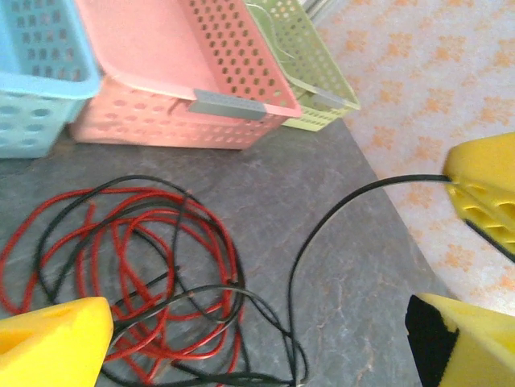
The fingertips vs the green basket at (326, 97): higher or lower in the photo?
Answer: Lower
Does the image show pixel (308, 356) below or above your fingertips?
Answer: Below
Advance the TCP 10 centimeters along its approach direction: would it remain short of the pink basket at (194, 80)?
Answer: Yes
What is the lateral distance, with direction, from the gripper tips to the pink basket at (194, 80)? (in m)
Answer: Left 0.076 meters
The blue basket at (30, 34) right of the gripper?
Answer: No
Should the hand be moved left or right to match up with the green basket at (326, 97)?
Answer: Right
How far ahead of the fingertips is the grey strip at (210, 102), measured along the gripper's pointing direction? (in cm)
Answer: About 16.7 centimeters
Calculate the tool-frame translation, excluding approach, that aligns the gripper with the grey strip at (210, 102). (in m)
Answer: Left 0.035 meters, then up 0.031 meters
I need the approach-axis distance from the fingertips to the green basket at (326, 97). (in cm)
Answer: About 35.2 centimeters
